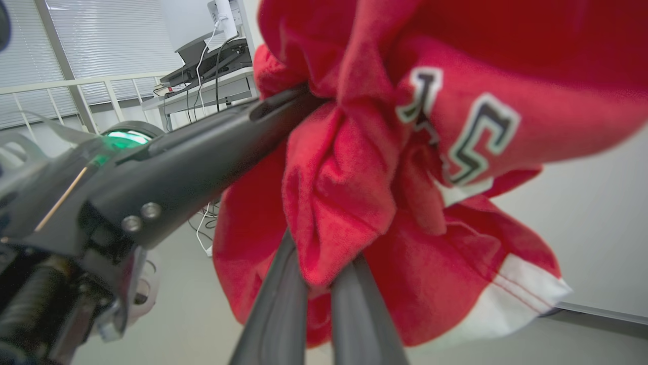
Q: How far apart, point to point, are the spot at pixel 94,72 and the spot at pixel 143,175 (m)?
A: 2.398 m
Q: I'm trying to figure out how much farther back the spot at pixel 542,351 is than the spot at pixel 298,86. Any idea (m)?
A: 0.440 m
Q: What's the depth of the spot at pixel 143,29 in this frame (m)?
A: 1.813 m
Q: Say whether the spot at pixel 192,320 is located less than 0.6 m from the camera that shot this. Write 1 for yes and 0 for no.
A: 0
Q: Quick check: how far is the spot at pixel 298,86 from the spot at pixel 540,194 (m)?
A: 0.624 m
